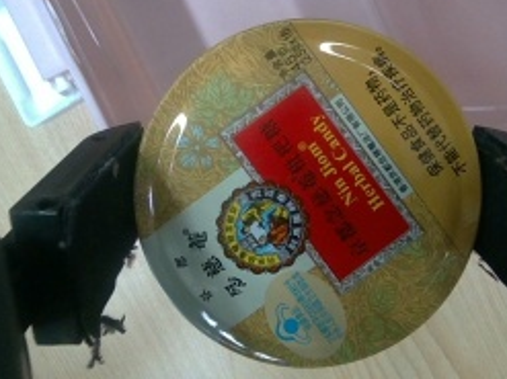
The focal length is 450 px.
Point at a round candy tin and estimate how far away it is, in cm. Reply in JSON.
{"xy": [308, 179], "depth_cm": 8.3}
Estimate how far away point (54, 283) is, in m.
0.068
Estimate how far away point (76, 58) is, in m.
0.136
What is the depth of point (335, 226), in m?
0.083
